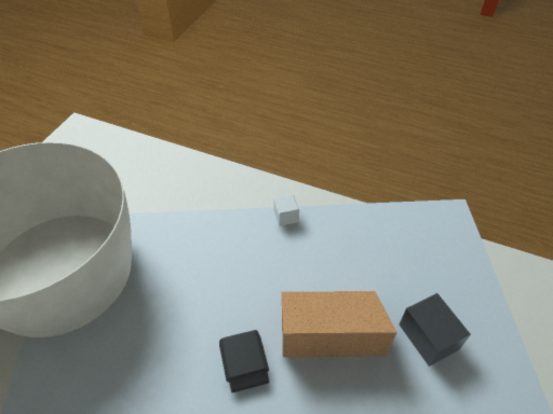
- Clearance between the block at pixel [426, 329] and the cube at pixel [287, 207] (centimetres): 15.4 cm
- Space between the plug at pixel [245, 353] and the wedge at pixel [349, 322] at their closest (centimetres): 1.5 cm
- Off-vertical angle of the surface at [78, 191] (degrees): 11°
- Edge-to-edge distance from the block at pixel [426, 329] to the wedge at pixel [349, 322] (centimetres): 1.7 cm
